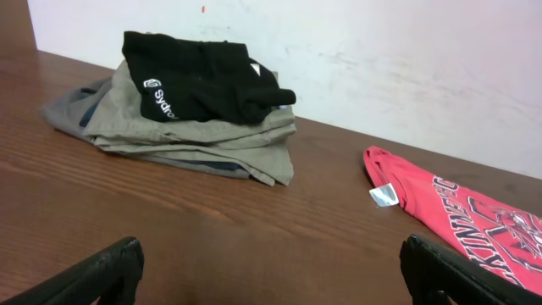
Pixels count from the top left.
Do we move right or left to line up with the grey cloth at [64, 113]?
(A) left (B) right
A
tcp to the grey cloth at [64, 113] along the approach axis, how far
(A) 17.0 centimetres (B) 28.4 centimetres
B
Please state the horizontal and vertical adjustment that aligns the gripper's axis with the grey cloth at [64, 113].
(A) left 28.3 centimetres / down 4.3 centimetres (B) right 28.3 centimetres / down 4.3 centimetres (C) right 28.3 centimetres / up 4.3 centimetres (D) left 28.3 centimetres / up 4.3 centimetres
A
